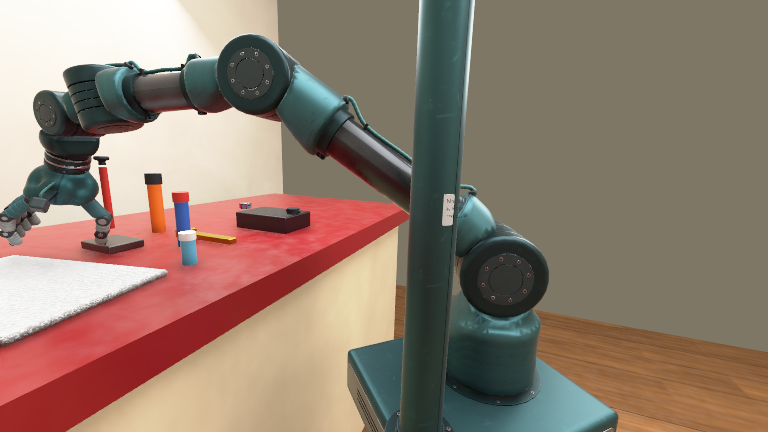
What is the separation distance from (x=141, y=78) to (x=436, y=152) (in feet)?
1.570

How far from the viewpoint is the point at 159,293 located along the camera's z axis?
48.3cm

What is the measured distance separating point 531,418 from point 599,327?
90.02 inches

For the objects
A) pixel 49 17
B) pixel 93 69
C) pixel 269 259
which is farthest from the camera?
pixel 49 17

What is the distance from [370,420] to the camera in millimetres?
459

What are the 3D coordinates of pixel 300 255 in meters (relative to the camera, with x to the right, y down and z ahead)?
(-0.185, 0.088, 0.685)

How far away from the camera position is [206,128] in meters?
1.502

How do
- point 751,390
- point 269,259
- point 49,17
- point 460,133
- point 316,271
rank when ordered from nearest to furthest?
point 460,133
point 269,259
point 316,271
point 49,17
point 751,390

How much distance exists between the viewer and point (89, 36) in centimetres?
105.7

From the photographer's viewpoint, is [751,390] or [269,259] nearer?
[269,259]

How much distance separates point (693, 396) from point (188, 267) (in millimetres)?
2332

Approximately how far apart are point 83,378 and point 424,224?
0.387 m

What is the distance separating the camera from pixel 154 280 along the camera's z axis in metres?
0.528

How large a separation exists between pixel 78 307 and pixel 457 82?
1.811 feet

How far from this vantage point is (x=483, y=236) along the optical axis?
438 millimetres

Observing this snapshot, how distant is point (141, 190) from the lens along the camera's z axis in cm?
125.7

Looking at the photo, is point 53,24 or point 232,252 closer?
point 232,252

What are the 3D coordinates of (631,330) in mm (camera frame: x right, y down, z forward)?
(1746, 808, 2179)

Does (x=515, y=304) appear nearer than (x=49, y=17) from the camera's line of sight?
Yes

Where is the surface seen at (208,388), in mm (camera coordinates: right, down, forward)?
(-300, 295, 529)

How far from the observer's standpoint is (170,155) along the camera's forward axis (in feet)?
4.437

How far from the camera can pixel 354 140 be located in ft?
1.473

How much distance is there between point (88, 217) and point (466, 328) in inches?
53.20
